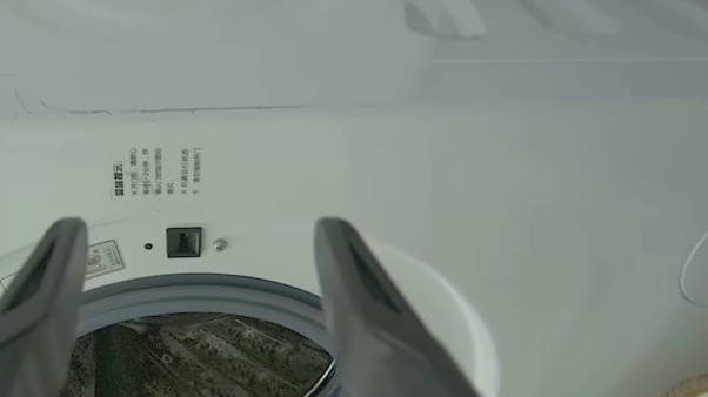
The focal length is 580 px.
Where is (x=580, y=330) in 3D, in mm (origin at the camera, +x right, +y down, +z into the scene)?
(163, 99, 484)

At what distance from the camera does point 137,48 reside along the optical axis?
0.34m

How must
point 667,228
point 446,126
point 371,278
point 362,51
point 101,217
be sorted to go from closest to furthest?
point 371,278, point 101,217, point 446,126, point 362,51, point 667,228

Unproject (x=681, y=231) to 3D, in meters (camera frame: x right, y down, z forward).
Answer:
(0.212, 0.022, 0.449)

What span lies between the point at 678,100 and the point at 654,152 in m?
0.03

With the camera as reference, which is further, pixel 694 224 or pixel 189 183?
pixel 694 224

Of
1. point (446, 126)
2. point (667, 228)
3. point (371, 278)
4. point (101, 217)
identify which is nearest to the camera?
point (371, 278)

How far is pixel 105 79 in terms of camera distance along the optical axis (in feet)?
0.99

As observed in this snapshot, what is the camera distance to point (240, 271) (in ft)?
1.25

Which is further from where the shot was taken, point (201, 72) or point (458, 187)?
point (458, 187)

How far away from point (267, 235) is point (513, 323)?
19.8cm

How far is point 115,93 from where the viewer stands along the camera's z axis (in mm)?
287

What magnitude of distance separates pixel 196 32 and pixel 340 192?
15.1 cm

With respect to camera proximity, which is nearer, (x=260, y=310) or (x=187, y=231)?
(x=187, y=231)

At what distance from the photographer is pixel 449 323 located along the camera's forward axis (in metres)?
0.45

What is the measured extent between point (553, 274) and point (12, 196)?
0.35 m

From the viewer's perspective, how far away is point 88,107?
272 millimetres

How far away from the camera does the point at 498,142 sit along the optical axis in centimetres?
35.6

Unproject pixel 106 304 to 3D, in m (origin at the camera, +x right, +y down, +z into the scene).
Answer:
(-0.165, 0.073, 0.365)

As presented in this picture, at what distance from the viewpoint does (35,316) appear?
0.250ft

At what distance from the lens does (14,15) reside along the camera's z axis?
14.57 inches

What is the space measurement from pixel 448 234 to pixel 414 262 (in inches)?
1.10

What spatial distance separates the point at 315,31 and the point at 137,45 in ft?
0.41
